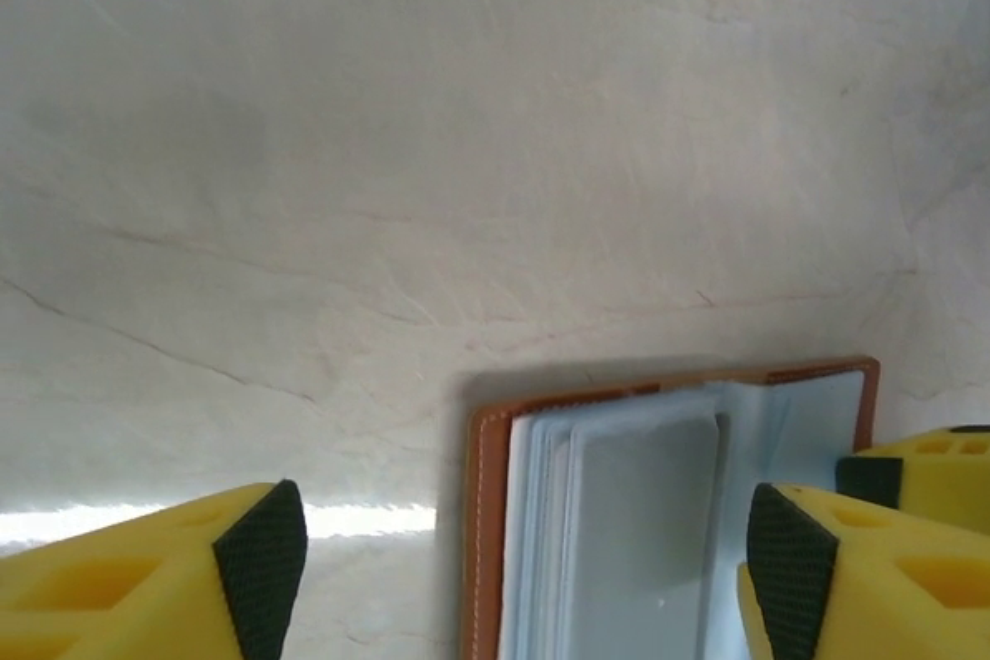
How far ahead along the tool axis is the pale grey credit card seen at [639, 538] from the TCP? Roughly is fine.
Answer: Around 6 cm forward.
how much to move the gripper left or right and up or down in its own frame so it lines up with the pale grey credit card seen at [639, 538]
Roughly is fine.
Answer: It's 3 cm right and 7 cm down in the gripper's frame.
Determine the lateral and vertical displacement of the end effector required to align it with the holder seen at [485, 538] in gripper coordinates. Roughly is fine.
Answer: In the tool frame, pointing the fingers straight at the holder seen at [485, 538] calls for a shift of 1 cm left and 5 cm down.
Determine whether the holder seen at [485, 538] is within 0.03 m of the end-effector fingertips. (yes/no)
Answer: No
